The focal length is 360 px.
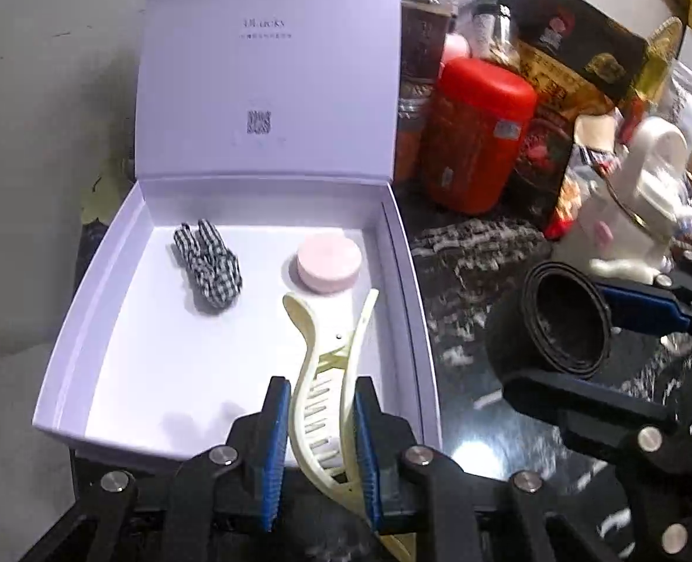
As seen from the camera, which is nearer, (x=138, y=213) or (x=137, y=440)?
(x=137, y=440)

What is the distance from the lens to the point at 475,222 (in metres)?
0.37

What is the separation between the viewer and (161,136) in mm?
258

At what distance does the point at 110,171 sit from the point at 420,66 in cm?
37.4

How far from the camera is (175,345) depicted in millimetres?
234

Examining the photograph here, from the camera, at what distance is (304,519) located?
0.17m

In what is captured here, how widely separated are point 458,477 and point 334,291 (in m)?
0.21

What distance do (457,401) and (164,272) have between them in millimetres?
253

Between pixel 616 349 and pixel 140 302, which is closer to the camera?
pixel 140 302

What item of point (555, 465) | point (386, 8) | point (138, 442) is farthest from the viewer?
point (386, 8)

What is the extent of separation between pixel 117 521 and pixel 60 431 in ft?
0.45

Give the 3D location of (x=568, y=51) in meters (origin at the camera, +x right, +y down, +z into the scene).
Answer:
(0.240, -0.242, 0.268)

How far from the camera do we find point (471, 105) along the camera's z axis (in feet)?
0.94

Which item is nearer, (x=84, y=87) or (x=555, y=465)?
(x=555, y=465)

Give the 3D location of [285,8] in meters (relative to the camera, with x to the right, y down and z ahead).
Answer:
(-0.045, -0.226, 0.232)

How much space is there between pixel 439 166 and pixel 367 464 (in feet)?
1.06

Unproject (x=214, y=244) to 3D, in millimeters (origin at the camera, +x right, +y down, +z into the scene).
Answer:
(-105, -30, 274)

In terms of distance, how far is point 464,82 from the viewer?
28.1 centimetres

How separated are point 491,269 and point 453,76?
0.19 metres

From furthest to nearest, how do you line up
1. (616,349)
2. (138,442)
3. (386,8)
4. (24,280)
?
(24,280)
(616,349)
(386,8)
(138,442)

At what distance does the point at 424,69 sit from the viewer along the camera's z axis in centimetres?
29.1

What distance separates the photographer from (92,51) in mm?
267

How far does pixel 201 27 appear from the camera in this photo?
0.23m
